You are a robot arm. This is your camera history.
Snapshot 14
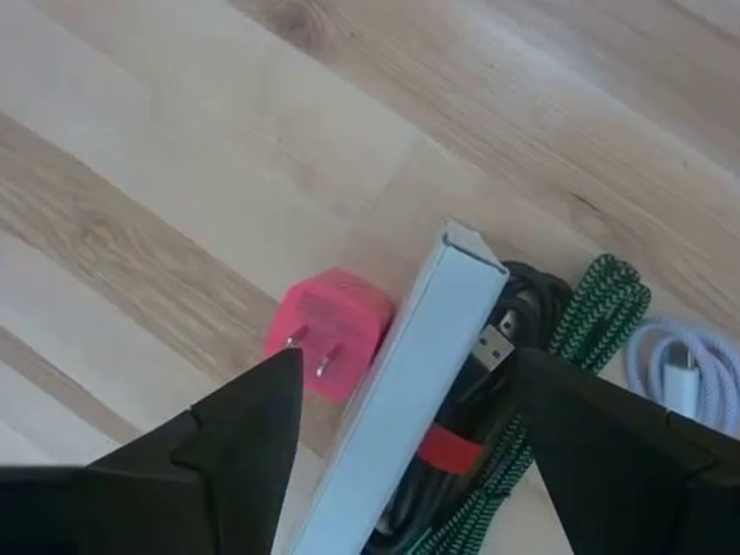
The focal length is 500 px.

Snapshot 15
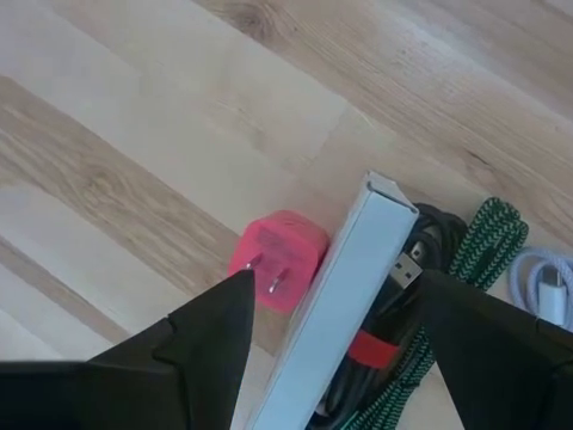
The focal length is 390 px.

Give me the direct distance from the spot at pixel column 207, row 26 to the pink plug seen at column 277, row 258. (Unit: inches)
about 4.9 inches
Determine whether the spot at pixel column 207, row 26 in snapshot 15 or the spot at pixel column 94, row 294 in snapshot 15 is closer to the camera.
the spot at pixel column 207, row 26 in snapshot 15
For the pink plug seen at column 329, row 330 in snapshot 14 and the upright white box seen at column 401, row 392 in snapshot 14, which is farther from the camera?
the pink plug
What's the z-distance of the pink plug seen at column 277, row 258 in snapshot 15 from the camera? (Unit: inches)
about 6.3 inches
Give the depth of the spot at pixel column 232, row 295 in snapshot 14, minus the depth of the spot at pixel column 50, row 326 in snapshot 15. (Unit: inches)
-1.5 inches
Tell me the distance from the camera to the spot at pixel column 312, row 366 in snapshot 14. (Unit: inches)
about 6.3 inches
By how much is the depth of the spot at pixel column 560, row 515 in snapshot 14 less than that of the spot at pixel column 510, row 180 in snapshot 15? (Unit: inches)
3.3 inches
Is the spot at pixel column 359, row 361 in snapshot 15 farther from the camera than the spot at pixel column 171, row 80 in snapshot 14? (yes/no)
no
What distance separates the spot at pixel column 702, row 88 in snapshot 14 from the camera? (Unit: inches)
about 6.6 inches
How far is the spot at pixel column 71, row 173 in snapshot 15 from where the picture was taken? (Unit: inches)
about 9.0 inches
